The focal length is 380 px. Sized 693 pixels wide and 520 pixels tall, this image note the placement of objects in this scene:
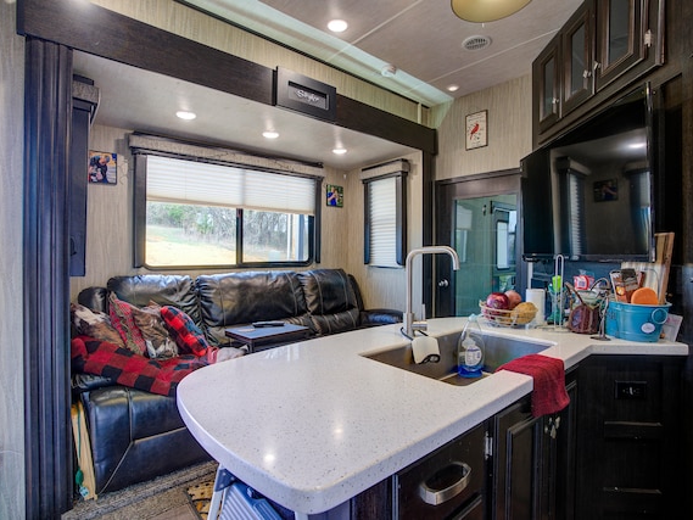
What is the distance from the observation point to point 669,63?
61.1 inches

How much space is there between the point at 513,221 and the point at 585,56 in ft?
5.22

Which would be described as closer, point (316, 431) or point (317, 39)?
point (316, 431)

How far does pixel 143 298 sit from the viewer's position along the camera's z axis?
284 cm

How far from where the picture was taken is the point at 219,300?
10.6ft

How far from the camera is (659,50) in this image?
1.57 meters

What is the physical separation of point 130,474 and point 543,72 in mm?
3532

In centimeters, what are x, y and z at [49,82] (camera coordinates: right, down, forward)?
(-141, -85, 177)

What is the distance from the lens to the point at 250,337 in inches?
96.4

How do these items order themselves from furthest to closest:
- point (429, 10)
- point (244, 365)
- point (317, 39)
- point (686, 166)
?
point (317, 39) → point (429, 10) → point (686, 166) → point (244, 365)

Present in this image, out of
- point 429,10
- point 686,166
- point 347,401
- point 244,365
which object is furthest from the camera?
point 429,10

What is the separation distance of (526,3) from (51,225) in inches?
101

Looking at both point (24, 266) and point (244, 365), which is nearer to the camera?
point (244, 365)

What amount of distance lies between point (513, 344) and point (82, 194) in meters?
2.29

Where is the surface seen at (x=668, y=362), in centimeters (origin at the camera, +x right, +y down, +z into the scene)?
(129, 41, 151)

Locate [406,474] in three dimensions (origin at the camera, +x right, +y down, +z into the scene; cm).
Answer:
(12, 42, 74)

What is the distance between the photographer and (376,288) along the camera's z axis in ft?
14.7

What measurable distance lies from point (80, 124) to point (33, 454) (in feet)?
5.40

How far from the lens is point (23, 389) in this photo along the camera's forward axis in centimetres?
171

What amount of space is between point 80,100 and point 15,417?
64.1 inches

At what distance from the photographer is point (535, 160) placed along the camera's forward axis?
2.42 meters

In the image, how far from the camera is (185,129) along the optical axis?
3168 mm

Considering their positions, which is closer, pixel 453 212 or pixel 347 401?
pixel 347 401
